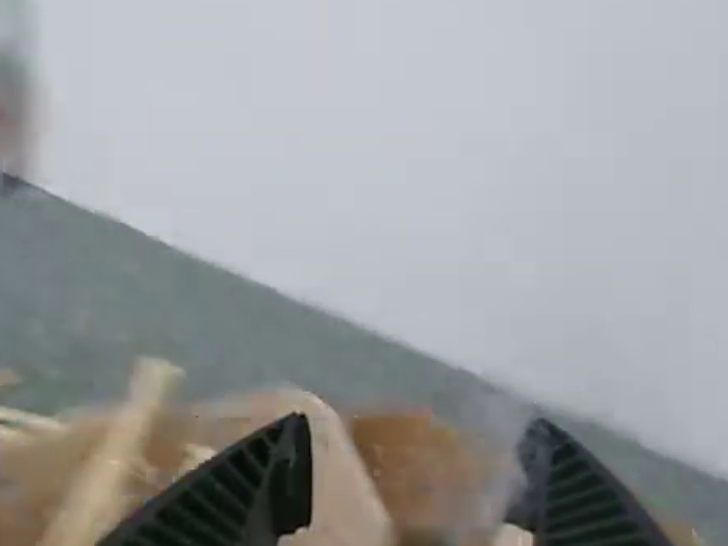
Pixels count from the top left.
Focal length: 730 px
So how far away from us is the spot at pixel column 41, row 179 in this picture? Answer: I'd estimate 57.5 cm.
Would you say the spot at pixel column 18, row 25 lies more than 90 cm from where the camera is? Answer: No.
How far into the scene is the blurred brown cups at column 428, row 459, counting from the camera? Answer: I'd estimate 35.2 cm.
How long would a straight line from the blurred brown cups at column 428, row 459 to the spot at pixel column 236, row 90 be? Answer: ~28.8 cm
